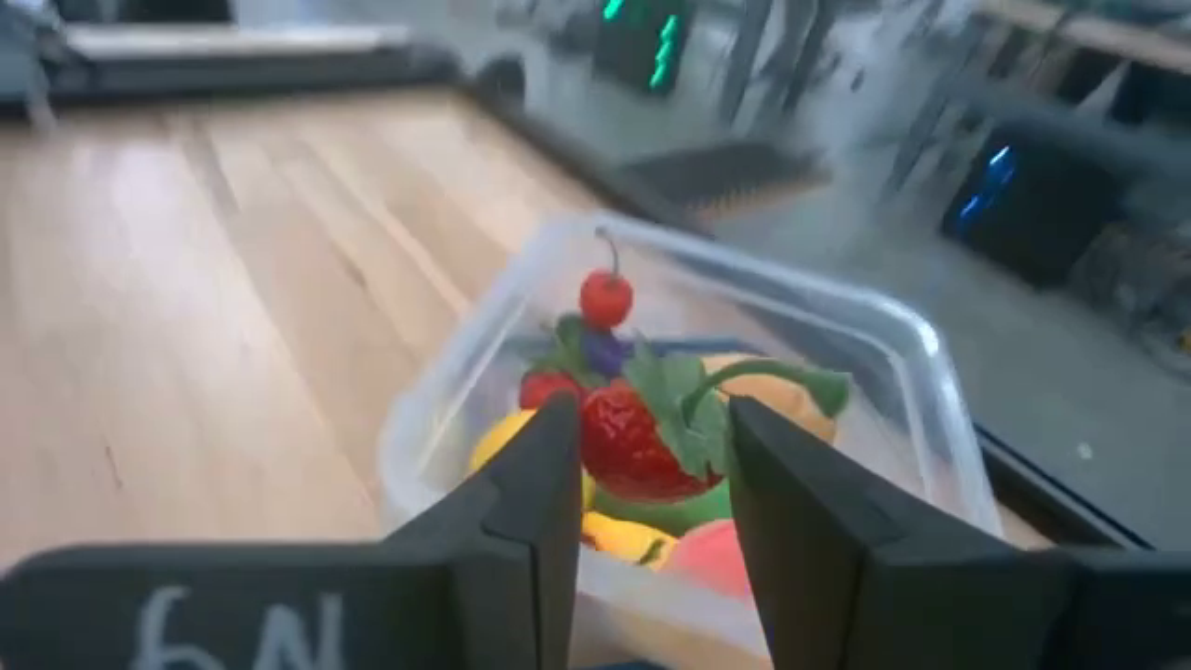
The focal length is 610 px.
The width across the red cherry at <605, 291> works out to 1.0 in.
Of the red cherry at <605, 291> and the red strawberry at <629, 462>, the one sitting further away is the red cherry.
